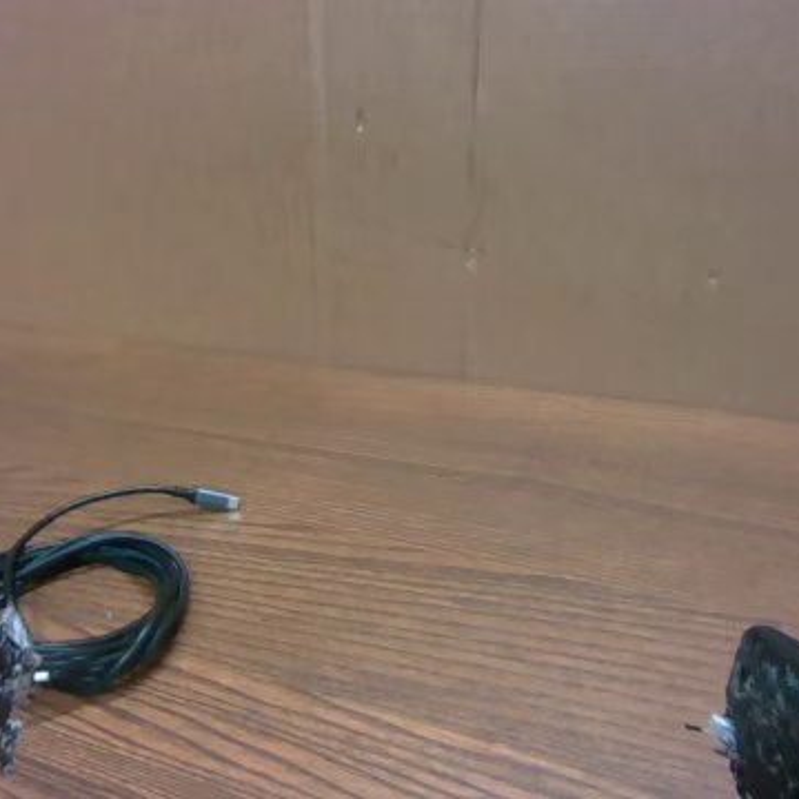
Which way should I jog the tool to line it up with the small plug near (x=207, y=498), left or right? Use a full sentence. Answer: With respect to the fingers, the small plug near (x=207, y=498) is located on the left.
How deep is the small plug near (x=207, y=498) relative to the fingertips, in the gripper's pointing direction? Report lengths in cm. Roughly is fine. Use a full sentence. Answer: The approach depth from the fingertips to the small plug near (x=207, y=498) is about 33cm.
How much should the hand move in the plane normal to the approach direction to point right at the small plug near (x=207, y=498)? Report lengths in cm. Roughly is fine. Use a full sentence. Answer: To line the gripper up with the small plug near (x=207, y=498) in its own frame, it should move 12cm left and 19cm down.
